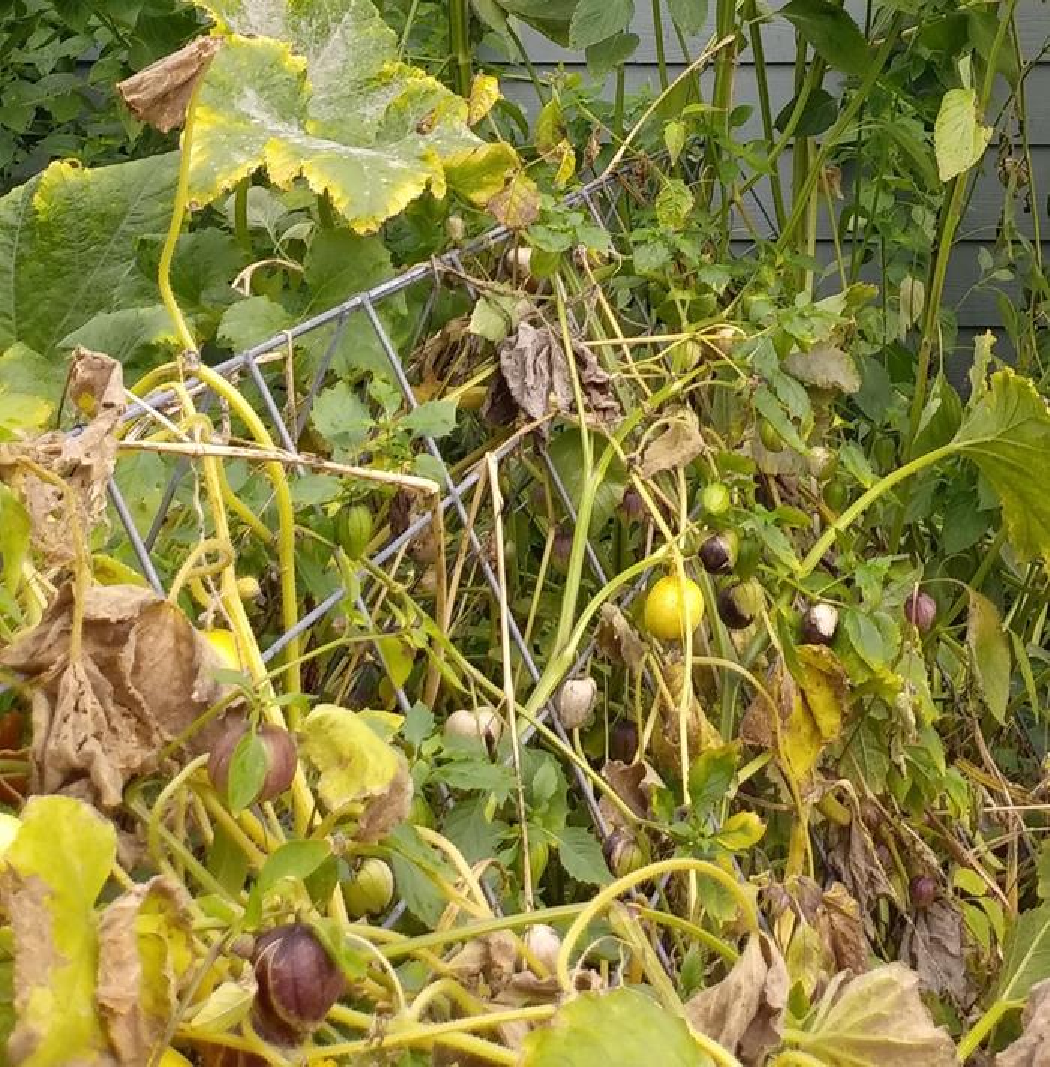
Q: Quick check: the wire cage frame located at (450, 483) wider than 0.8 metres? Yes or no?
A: No.
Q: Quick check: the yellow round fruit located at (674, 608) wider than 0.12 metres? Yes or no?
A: No.
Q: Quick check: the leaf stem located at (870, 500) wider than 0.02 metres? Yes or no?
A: No.
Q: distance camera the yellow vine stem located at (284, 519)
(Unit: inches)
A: Approx. 45.8 inches.
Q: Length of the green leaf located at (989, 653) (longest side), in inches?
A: Approx. 4.8 inches.
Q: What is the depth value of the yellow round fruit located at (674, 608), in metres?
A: Approx. 1.509 metres.
